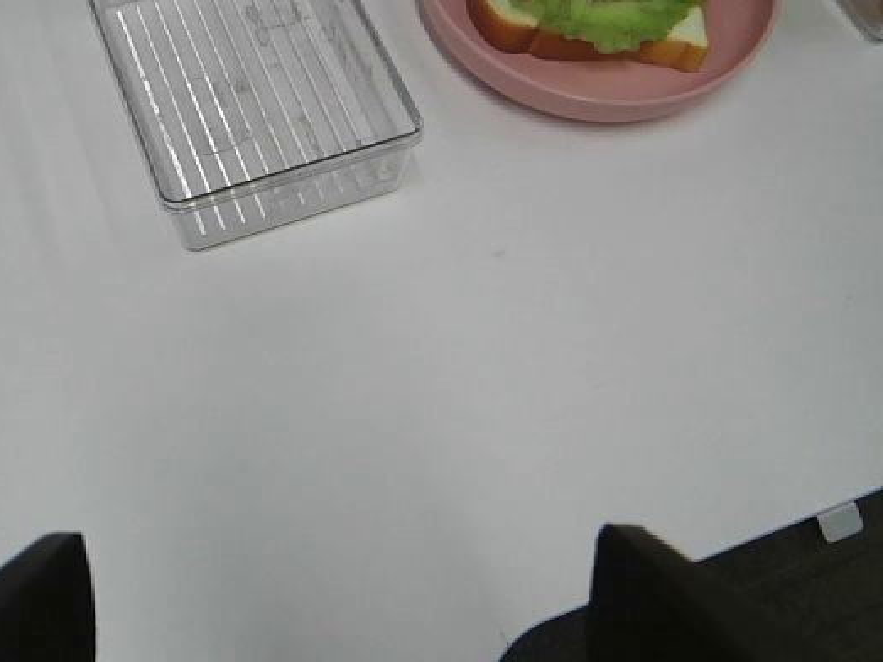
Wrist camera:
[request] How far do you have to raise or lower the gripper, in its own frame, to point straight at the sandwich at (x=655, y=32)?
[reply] up: 8.1 cm
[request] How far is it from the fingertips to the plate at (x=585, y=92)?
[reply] ~42.0 cm
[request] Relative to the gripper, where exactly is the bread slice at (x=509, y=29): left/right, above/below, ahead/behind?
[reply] right: 10.0 cm / up: 8.3 cm / forward: 40.2 cm
